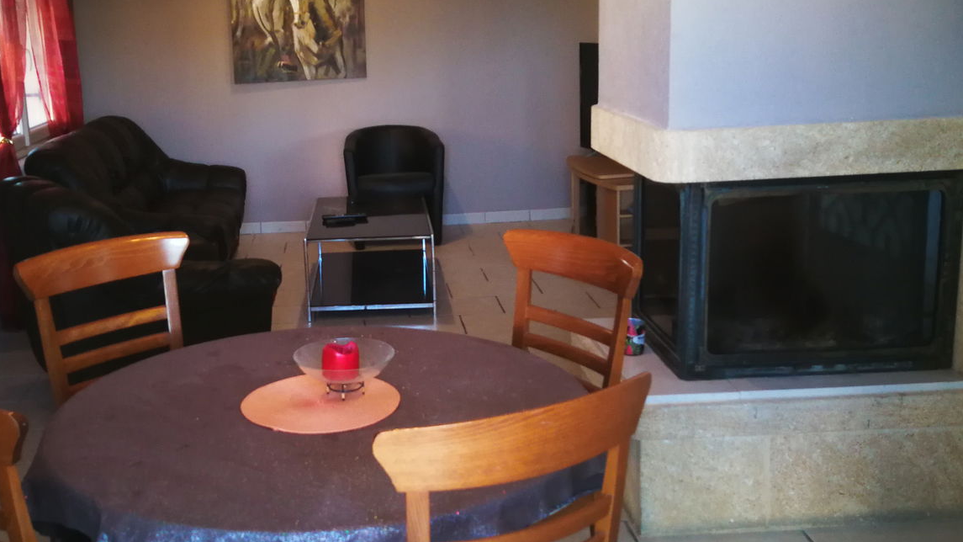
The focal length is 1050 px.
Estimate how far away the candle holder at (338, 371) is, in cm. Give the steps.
Edge pixels: (293, 356), (394, 356)
True span ≈ 19.8 cm
Span in pixels = 394 − 293 = 101 px
Distance = focal length × true span ÷ span in pixels = 1050 × 19.8 ÷ 101 = 205.8 cm
